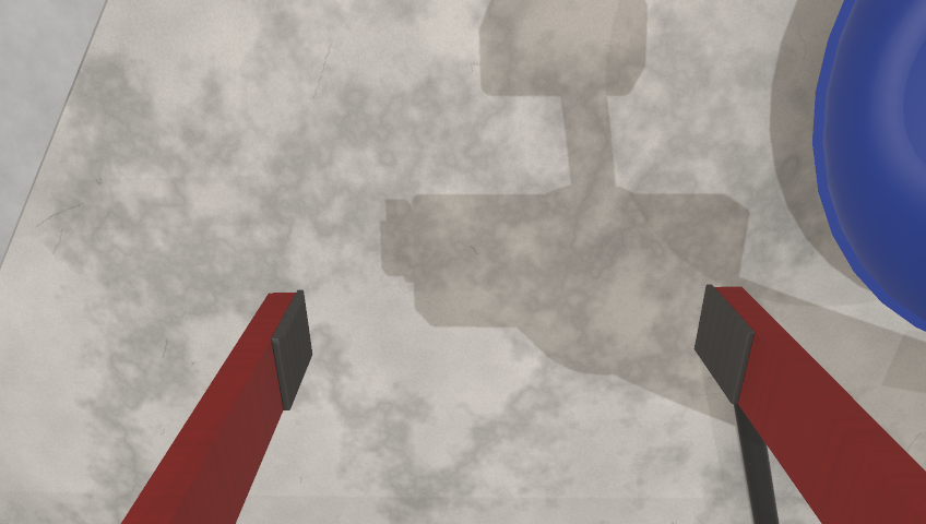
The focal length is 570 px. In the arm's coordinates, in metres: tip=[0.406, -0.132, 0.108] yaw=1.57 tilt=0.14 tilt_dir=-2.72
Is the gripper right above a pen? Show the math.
Pen: pixel (757, 471)
Where the gripper would land: (499, 221)
Error right in the picture ≈ 0.109 m
Error up in the picture ≈ -0.104 m
Picture right, in the arm's axes = (cos(yaw), sin(yaw)) = (cos(1.57), sin(1.57)) = (0.001, 1.000)
Picture up, in the arm's axes = (-sin(yaw), cos(yaw)) = (-1.000, 0.001)
Move = error right × picture right + error up × picture up = 0.109 × (0.001, 1.000) + (-0.104) × (-1.000, 0.001) = (0.104, 0.109) m
Goal = tip + move = (0.406, -0.132) + (0.104, 0.109) = (0.510, -0.023) m
Distance to move = √(0.104² + 0.109²) = 0.151 m
Lined up (within 0.02 m)? 0.151 ≥ 0.02, so no
